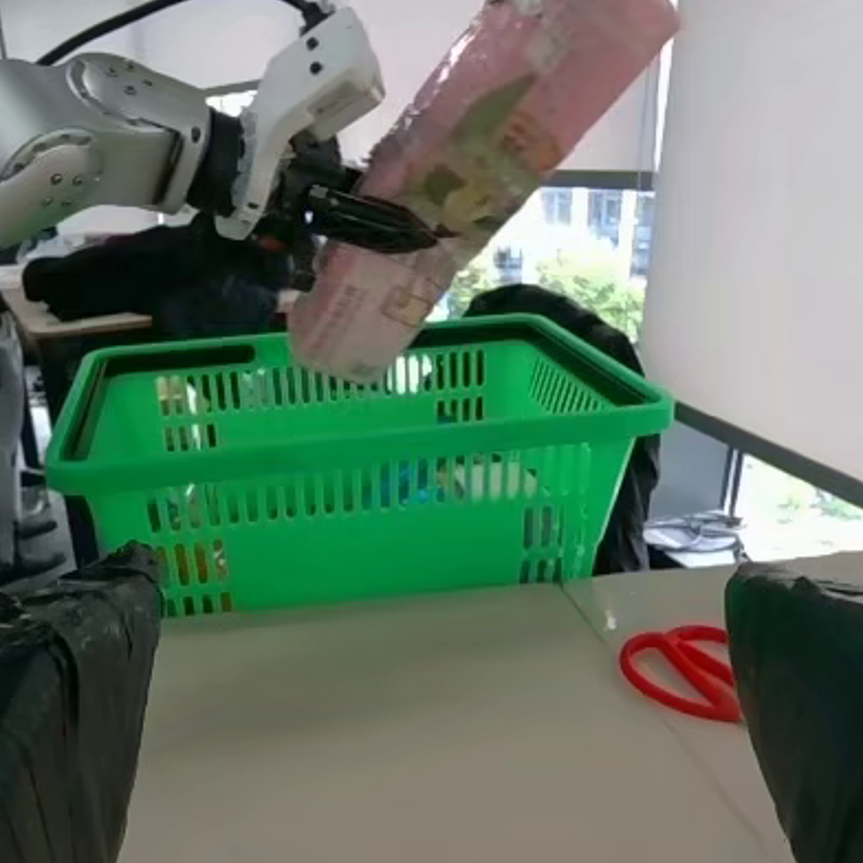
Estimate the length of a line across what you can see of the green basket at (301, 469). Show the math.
Real span ≈ 35.3 cm
Endpoints: (58, 490), (633, 442)
Span in the image = √((633 − 58)² + (490 − 442)²) = 577 px
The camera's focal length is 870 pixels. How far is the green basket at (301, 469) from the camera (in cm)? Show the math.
Depth = focal length × real span ÷ span in the image = 870 × 35.3 ÷ 577 = 53.2 cm
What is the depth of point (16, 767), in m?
0.060
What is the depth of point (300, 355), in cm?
51.9
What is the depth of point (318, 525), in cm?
54.8
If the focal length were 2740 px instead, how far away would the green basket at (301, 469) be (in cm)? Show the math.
Depth = focal length × real span ÷ span in the image = 2740 × 35.3 ÷ 577 = 167.6 cm
